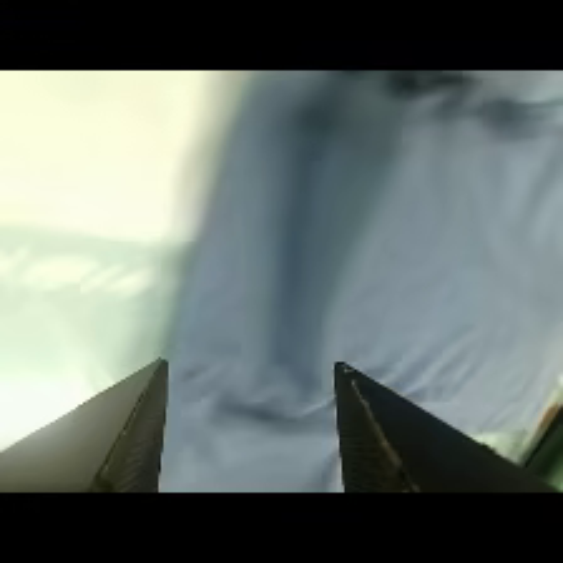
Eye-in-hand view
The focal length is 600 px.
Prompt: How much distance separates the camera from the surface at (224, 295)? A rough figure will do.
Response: Approx. 27 cm.

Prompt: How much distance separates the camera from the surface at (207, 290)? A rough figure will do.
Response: Approx. 26 cm.

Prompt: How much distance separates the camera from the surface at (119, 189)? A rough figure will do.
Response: Approx. 21 cm.

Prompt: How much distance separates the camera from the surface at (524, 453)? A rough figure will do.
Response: Approx. 77 cm.

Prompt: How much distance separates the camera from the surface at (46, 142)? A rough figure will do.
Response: Approx. 18 cm.

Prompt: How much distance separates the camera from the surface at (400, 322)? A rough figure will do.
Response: Approx. 39 cm.

